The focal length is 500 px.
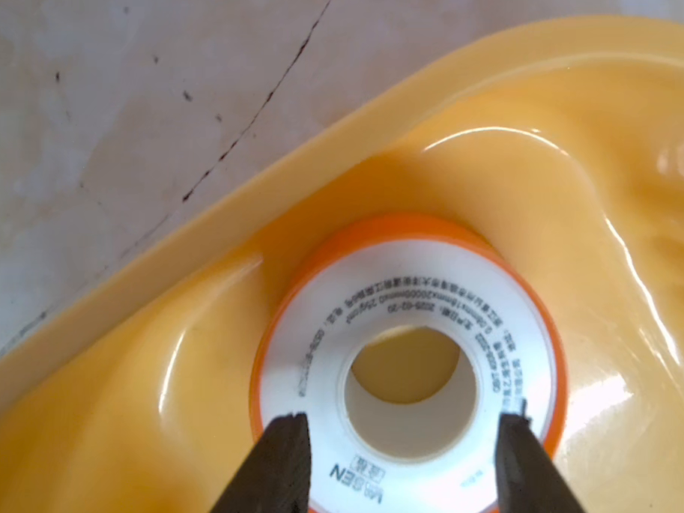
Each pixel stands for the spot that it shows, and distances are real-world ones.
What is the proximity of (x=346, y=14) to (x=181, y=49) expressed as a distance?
0.04m

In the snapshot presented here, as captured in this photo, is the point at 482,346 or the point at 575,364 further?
the point at 575,364

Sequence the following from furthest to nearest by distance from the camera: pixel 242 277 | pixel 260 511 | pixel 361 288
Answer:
pixel 242 277, pixel 361 288, pixel 260 511

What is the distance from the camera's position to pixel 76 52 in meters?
0.12

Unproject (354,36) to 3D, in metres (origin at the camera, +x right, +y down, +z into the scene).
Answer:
(0.003, -0.051, 0.117)

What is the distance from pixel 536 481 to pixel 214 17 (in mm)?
112

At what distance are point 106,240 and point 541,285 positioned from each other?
0.367ft

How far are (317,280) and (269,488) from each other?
0.120ft

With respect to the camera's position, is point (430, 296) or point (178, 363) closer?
point (430, 296)

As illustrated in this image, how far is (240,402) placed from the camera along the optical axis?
0.462 ft

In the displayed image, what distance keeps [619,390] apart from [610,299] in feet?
0.08

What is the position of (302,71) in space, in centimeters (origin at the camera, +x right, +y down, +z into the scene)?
(-1.0, -4.3, 12.1)

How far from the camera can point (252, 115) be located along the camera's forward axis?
124mm

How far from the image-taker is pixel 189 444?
0.463 ft

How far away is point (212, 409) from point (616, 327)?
0.11 meters

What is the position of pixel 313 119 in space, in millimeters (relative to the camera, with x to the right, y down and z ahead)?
(-7, -33, 124)

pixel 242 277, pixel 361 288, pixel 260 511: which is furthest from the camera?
pixel 242 277

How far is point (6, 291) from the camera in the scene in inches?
5.50

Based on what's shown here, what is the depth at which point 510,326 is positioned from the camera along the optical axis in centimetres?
10.7

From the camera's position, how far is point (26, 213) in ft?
0.44

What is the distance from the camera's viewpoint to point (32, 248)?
0.14 metres

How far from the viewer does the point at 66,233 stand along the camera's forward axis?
0.442 feet

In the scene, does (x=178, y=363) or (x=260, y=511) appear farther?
(x=178, y=363)
